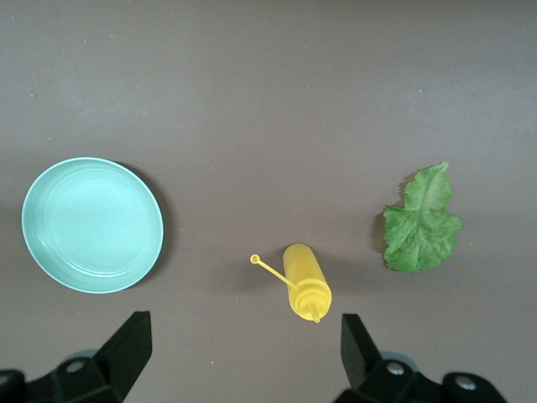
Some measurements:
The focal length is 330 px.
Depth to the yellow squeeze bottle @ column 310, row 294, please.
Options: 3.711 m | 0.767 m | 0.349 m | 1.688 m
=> 0.349 m
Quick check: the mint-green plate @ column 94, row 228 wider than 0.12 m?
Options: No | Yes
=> Yes
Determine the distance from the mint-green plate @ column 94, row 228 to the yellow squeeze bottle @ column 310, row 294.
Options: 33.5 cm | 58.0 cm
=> 33.5 cm
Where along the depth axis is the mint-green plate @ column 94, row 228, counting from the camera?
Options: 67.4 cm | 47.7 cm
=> 47.7 cm
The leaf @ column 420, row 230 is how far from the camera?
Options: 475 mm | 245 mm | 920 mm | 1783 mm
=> 475 mm
